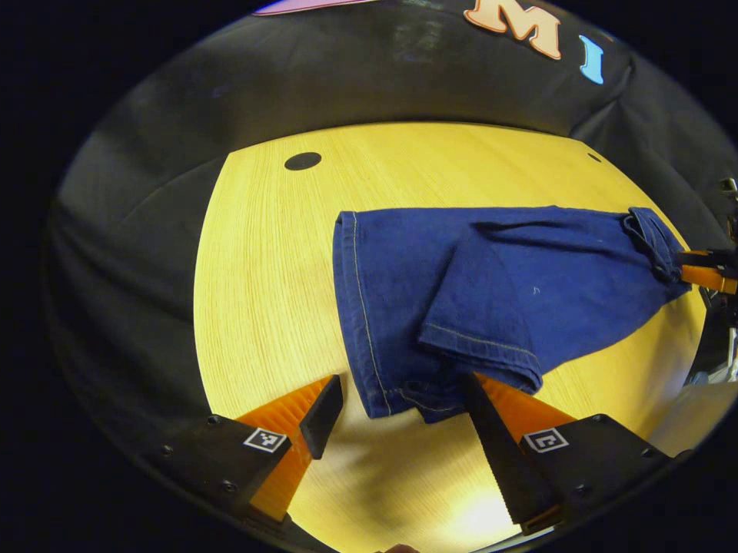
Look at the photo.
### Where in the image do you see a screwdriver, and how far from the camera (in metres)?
Screwdriver not visible.

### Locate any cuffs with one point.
(x=407, y=385)

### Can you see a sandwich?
No.

